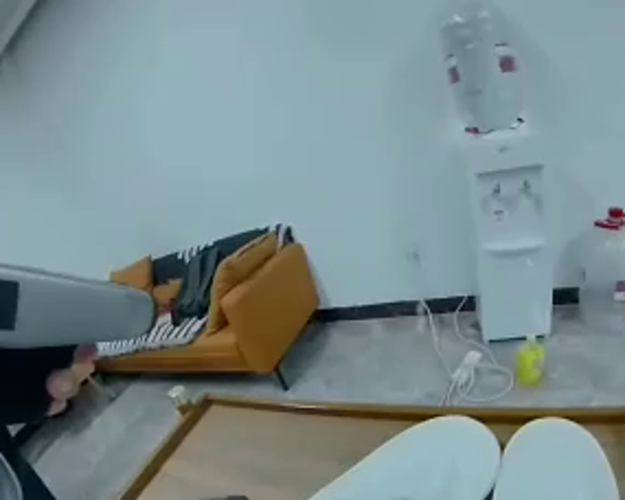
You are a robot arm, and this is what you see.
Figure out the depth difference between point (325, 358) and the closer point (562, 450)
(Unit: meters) About 1.37 metres
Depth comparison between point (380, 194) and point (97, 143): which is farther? Point (97, 143)
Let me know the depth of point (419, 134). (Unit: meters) About 1.40 metres
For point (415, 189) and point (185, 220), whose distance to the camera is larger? Point (185, 220)
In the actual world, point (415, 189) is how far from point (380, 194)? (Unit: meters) About 0.16 metres
